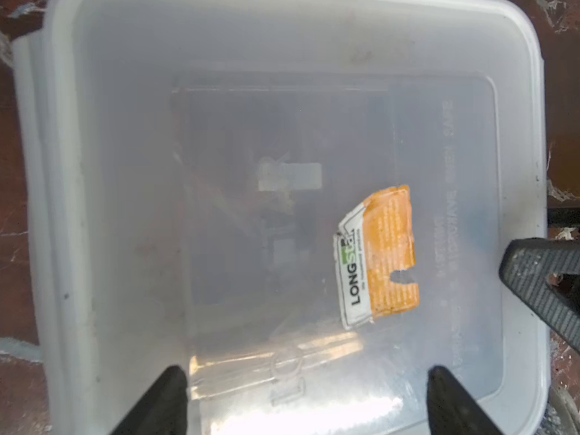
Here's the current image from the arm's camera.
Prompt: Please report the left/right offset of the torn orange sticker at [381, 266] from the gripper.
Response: 27mm right

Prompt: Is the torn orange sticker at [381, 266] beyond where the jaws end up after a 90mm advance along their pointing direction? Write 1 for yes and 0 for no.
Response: 0

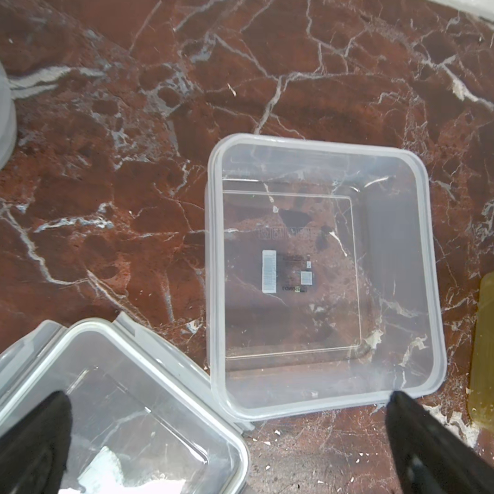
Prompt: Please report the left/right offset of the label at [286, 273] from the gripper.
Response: 50mm right

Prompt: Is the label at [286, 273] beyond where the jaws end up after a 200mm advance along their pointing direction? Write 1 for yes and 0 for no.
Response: 0

